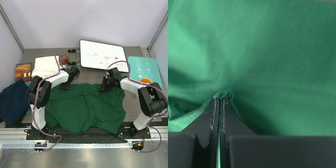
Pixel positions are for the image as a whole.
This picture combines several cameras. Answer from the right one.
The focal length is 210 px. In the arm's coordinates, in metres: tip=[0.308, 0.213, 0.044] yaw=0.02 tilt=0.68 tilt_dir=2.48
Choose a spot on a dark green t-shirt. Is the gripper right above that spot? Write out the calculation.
Dark green t-shirt: pixel (291, 57)
Going straight down, the gripper lands at: (233, 91)
Offset right in the image ≈ 0.040 m
Offset up in the image ≈ 0.036 m
Image right, in the arm's axes = (cos(yaw), sin(yaw)) = (cos(0.02), sin(0.02)) = (1.000, 0.020)
Image up, in the arm's axes = (-sin(yaw), cos(yaw)) = (-0.020, 1.000)
Move = offset right * image right + offset up * image up = 0.040 * (1.000, 0.020) + 0.036 * (-0.020, 1.000) = (0.039, 0.037) m
Target = tip + move = (0.308, 0.213) + (0.039, 0.037) = (0.347, 0.250) m
Length of the move = sqrt(0.039^2 + 0.037^2) = 0.054 m
Lined up (within 0.02 m)? 0.054 >= 0.02, so no
